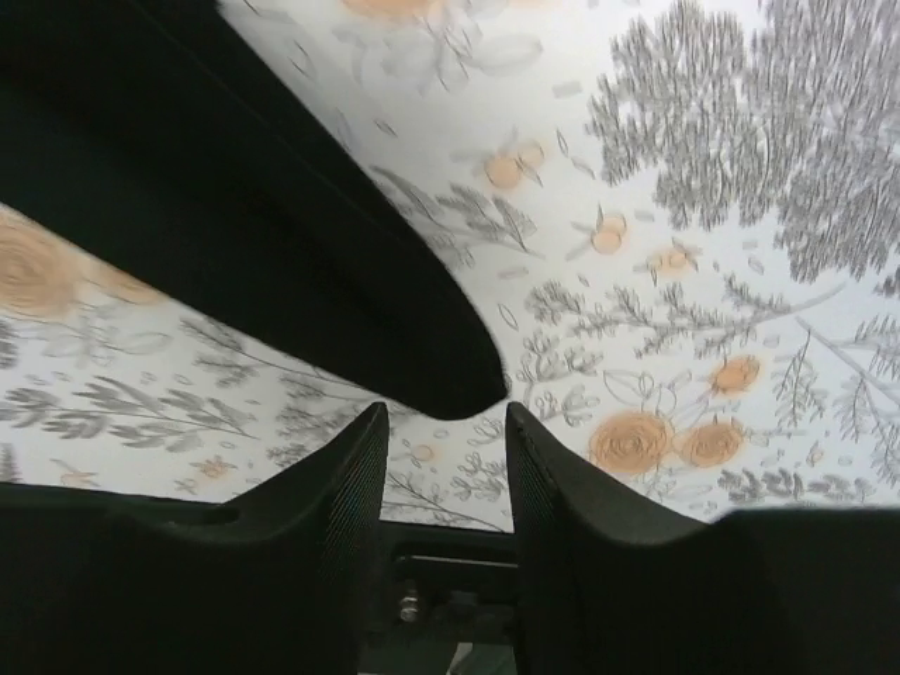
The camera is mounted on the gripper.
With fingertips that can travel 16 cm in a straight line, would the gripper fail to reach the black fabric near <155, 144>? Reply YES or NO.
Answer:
NO
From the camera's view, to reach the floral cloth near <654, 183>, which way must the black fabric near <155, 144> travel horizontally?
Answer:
right
